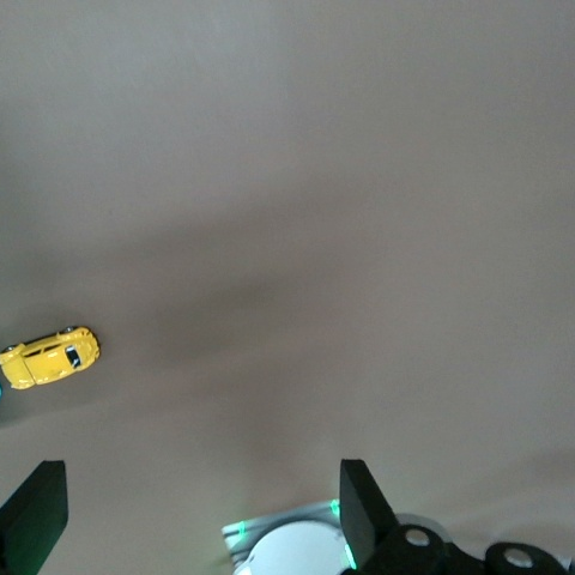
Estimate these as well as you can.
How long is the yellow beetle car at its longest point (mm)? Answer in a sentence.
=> The longest side of the yellow beetle car is approximately 104mm.
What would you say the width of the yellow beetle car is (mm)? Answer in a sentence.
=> In reality, the yellow beetle car is 47mm wide.
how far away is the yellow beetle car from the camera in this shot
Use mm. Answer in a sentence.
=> Judging by eye, the yellow beetle car is 483mm from the camera.
